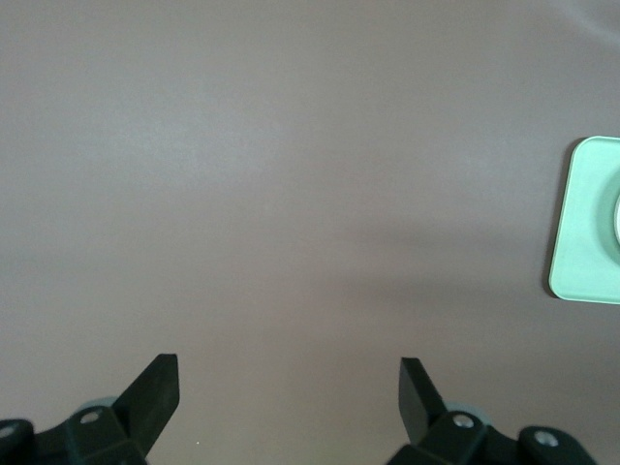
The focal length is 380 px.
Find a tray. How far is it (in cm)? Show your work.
Position in the image: (581, 224)
Endpoints: (583, 139), (583, 301)
Size in pixels = 301 - 139 = 162 px
Physical size ~ 26.5 cm
Depth = focal length * physical size / size in pixels = 380 * 26.5 / 162 = 62.2 cm
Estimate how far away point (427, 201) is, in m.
0.601
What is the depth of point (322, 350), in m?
0.631
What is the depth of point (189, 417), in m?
0.645
